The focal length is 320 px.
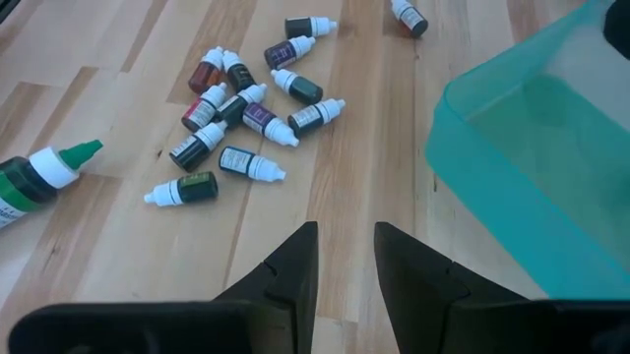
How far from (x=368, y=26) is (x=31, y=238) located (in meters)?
0.331

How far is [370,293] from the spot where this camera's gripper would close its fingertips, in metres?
0.117

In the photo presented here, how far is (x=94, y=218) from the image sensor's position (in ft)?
0.735

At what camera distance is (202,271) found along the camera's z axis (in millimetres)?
211

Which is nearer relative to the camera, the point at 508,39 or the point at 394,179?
the point at 394,179

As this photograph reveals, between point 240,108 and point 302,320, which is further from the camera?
point 240,108

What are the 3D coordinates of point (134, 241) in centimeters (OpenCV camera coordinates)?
(-12.4, 4.3, 21.8)

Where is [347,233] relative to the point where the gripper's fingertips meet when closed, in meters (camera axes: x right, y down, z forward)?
(0.012, 0.020, 0.117)

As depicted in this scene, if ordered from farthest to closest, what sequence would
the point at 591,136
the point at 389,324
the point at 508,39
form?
the point at 508,39
the point at 591,136
the point at 389,324

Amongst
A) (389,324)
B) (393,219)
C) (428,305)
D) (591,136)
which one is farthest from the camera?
(591,136)

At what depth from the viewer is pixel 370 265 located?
0.711 feet

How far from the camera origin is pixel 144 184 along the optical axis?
0.237 m

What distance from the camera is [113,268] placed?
0.210 metres

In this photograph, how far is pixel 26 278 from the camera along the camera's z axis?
20.5 cm

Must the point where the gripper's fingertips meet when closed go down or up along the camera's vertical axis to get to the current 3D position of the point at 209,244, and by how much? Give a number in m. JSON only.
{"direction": "down", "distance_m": 0.026}

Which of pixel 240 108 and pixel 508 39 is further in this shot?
pixel 508 39

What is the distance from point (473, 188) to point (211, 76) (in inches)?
8.71

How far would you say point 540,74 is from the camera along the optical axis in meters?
0.293

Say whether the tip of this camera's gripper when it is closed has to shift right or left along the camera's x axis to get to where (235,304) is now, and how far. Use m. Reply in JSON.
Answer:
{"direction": "left", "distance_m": 0.020}

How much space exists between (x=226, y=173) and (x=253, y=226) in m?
0.047

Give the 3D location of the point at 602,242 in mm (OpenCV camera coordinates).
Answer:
(206, 46, 228)

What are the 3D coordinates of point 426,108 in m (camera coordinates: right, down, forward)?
(0.096, -0.061, 0.276)

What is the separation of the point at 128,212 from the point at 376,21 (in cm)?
28.5

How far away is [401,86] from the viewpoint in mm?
286

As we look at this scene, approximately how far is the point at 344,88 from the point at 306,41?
5.5 cm

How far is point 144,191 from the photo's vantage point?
0.235 m

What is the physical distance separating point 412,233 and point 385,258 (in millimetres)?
145
